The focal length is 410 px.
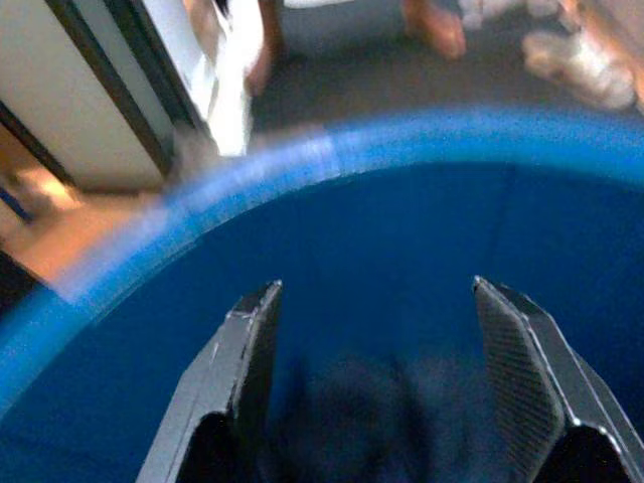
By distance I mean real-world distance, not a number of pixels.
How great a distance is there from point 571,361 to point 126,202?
41.30 inches

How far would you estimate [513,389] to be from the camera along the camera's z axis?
0.085 metres

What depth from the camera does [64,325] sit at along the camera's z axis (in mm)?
139

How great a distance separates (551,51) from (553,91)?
13.2 centimetres

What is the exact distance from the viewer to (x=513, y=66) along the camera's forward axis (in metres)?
0.996

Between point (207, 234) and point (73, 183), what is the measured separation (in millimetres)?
977

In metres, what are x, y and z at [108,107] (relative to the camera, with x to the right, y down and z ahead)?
(-0.412, -0.257, 0.770)

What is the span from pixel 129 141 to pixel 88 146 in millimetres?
105

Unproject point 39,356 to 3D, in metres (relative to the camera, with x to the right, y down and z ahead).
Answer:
(-0.095, 0.038, 0.135)

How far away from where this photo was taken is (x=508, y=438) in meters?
0.087

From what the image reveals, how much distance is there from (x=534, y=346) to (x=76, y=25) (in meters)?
0.816

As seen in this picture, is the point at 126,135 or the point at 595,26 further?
the point at 595,26

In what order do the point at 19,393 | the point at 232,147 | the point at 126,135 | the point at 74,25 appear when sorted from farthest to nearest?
the point at 232,147
the point at 126,135
the point at 74,25
the point at 19,393

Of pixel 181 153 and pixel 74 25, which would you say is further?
pixel 181 153

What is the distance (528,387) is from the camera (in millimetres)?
78

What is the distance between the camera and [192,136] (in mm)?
948

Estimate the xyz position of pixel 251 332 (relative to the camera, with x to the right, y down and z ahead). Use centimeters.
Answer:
(-1.5, 1.9, 8.5)

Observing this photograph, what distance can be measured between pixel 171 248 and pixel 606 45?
1.192 metres

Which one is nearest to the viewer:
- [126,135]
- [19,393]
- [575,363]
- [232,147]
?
[575,363]

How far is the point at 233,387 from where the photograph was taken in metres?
0.071

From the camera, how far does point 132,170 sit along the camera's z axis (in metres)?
0.887

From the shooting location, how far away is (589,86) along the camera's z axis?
0.922m

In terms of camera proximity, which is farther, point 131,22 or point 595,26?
point 595,26
